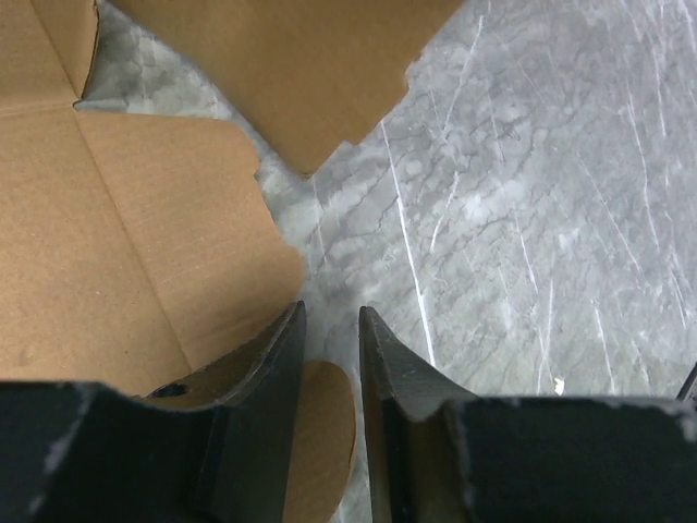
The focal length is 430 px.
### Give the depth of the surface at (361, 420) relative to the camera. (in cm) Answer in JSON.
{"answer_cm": 15.8}

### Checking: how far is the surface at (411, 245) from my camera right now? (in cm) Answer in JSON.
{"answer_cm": 18.5}

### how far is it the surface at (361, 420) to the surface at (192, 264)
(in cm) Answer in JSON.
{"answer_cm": 8.3}

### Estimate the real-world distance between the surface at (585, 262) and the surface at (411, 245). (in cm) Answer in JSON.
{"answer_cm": 12.6}

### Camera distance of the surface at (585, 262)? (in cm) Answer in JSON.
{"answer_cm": 24.6}

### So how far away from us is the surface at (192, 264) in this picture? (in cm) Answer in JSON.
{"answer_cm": 13.7}

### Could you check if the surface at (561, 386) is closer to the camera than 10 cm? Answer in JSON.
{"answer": false}

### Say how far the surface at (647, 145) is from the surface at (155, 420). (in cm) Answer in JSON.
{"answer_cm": 37.7}

